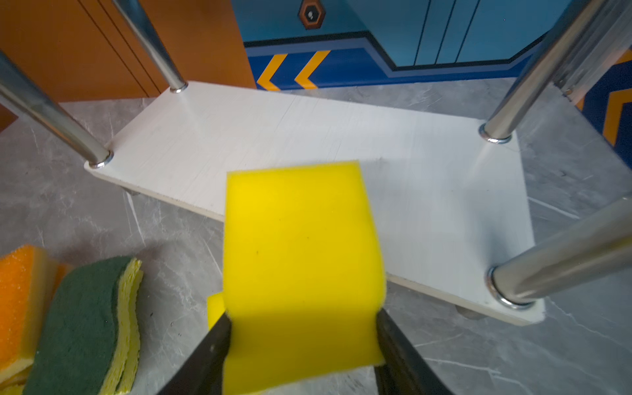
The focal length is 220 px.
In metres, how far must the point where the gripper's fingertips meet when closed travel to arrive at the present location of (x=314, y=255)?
0.025

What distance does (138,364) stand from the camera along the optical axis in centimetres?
22.0

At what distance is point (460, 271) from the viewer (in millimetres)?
171

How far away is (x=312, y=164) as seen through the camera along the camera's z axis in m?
0.249

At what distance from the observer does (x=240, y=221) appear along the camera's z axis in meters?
0.102

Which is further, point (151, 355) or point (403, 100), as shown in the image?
point (403, 100)

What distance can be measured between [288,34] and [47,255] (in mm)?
450

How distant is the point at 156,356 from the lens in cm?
22.2

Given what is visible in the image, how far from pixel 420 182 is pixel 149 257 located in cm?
33.2

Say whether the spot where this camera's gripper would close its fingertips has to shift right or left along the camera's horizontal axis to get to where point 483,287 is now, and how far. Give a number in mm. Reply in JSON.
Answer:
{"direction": "right", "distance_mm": 130}

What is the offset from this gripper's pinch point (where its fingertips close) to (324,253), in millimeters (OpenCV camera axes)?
(8, -25, 2)

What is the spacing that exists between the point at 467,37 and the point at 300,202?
464 millimetres

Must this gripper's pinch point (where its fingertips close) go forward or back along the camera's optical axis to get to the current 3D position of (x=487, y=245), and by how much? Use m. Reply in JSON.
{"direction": "forward", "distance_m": 0.085}

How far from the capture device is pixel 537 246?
0.134 meters

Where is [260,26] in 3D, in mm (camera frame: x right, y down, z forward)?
(-85, -276, 396)

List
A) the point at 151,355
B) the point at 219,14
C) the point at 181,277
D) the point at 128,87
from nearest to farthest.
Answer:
the point at 151,355, the point at 181,277, the point at 219,14, the point at 128,87

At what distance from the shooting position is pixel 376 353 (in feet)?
0.266

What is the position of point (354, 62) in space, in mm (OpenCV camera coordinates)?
(89, -233, 429)

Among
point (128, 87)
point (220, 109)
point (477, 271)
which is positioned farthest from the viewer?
point (128, 87)

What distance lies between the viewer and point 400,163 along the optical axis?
236 mm

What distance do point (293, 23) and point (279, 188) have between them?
0.390 meters

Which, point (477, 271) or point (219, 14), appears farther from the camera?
point (219, 14)

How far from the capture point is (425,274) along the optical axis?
173mm

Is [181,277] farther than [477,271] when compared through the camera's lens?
Yes

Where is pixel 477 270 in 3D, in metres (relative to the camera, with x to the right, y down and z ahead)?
(0.130, 0.057, 0.170)

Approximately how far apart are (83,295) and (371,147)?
1.053 ft

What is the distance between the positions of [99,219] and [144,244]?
0.098 m
